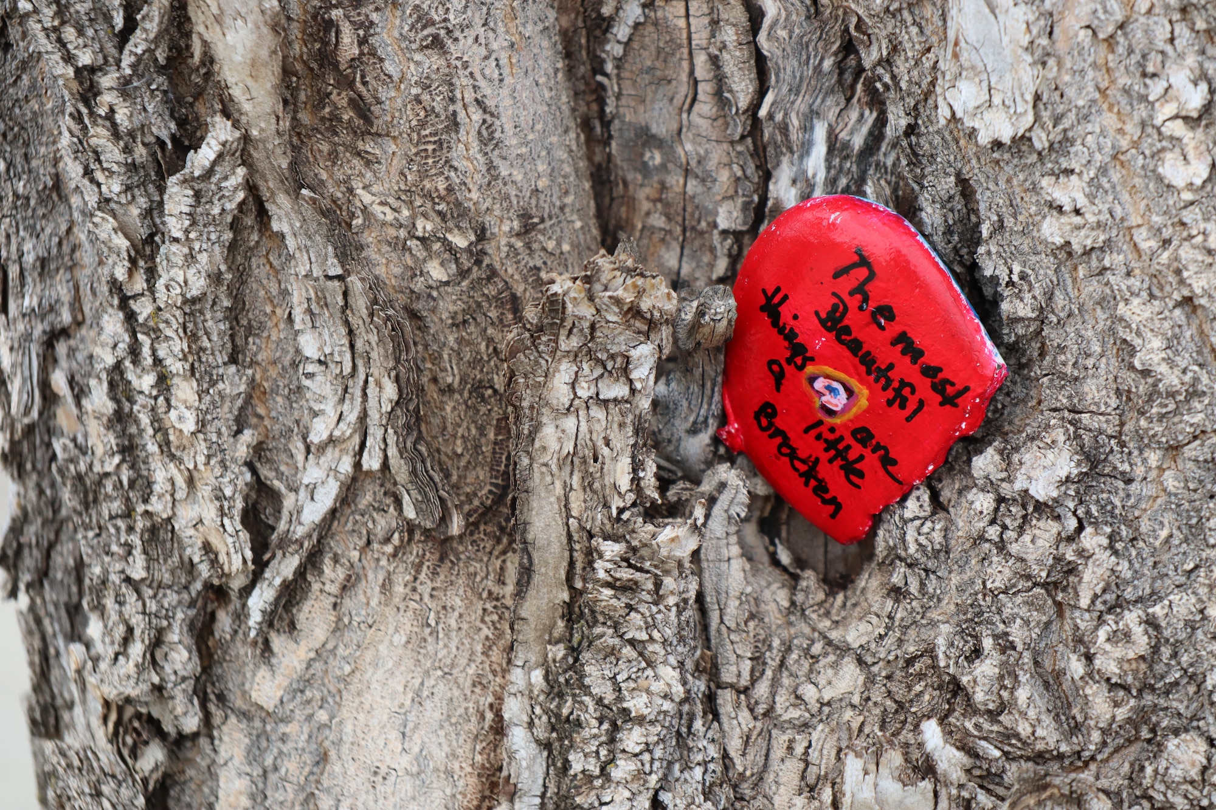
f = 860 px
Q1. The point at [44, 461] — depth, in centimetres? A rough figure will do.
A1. 20 cm

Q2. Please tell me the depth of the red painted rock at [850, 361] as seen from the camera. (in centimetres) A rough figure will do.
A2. 19 cm

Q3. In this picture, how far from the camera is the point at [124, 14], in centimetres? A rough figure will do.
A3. 17 cm

